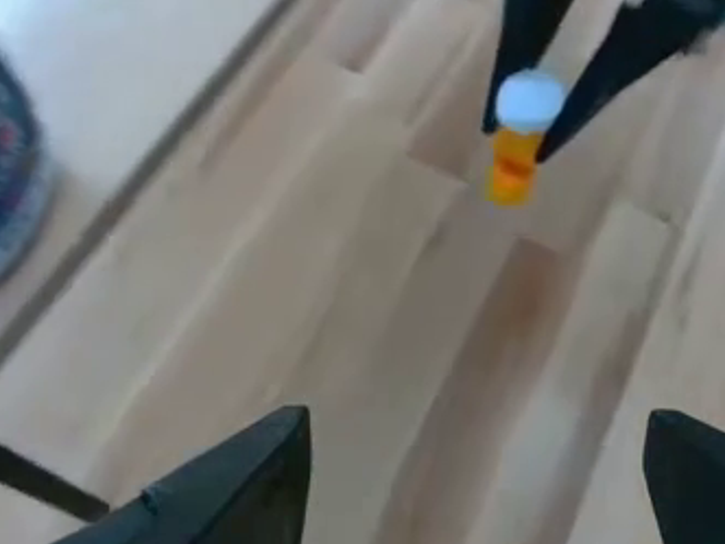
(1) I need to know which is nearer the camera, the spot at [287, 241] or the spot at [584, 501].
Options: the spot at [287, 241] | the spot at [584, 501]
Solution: the spot at [584, 501]
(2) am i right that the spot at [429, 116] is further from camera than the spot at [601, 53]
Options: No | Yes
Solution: Yes
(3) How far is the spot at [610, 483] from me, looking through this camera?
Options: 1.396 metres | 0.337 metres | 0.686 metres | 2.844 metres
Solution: 0.337 metres
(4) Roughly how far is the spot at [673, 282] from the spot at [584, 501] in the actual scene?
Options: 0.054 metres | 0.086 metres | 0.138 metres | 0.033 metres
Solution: 0.138 metres
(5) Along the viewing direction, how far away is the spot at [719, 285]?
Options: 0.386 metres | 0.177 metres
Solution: 0.386 metres
